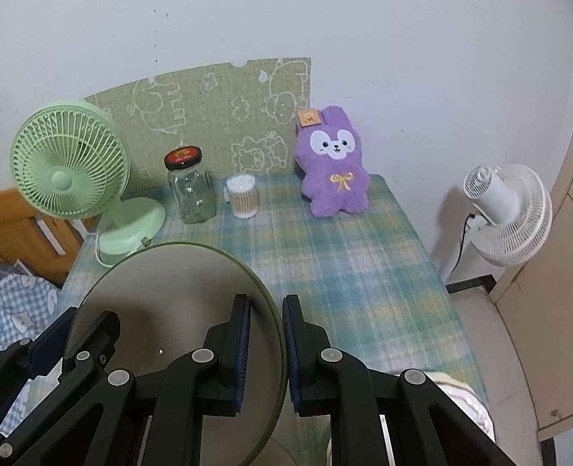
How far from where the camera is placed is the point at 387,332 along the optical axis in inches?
13.58

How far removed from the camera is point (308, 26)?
1.326ft

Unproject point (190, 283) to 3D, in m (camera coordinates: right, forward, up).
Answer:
(-0.048, 0.129, -0.026)

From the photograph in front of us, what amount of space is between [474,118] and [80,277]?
1003 mm

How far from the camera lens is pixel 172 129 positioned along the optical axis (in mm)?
515

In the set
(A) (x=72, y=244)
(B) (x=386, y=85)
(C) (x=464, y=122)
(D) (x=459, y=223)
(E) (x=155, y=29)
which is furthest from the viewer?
(D) (x=459, y=223)

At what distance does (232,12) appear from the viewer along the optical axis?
36.9cm

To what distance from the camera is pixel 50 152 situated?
0.254m

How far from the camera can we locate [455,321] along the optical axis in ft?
1.131

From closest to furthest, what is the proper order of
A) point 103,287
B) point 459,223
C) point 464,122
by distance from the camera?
point 103,287 → point 464,122 → point 459,223

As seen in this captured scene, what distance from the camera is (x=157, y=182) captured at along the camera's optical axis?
0.595 meters

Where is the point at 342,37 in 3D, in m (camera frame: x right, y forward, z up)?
(0.117, 0.423, 0.380)

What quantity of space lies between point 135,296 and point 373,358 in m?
0.305

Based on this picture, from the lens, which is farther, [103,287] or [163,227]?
[163,227]

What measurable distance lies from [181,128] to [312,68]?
29.8 cm

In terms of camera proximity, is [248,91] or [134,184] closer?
[248,91]

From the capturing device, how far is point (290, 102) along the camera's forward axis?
51.2 cm

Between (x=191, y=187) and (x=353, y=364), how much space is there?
43.9cm

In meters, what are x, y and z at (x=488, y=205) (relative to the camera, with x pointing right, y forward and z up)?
(0.487, 0.516, 0.065)

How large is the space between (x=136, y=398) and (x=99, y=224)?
0.581 m

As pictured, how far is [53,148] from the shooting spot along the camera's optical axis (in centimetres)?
25.4

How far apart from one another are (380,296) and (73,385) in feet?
1.297
